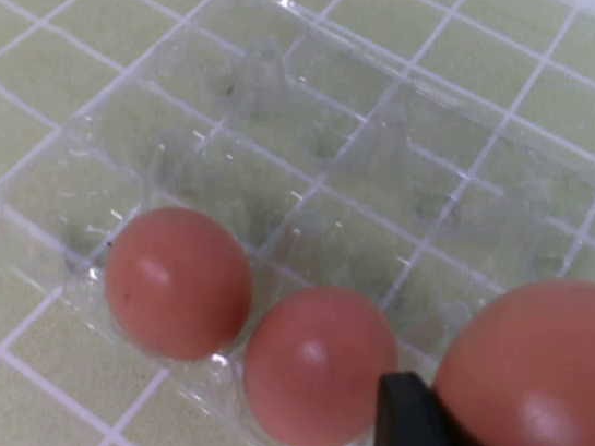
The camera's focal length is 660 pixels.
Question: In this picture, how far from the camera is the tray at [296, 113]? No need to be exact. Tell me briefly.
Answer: The camera is 292 mm from the tray at [296, 113].

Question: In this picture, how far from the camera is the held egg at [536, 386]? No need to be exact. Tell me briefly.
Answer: The camera is 97 mm from the held egg at [536, 386].

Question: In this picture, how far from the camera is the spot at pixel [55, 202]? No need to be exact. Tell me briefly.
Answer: The camera is 253 mm from the spot at pixel [55, 202].

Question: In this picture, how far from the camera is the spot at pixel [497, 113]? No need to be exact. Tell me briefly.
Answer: The camera is 307 mm from the spot at pixel [497, 113].

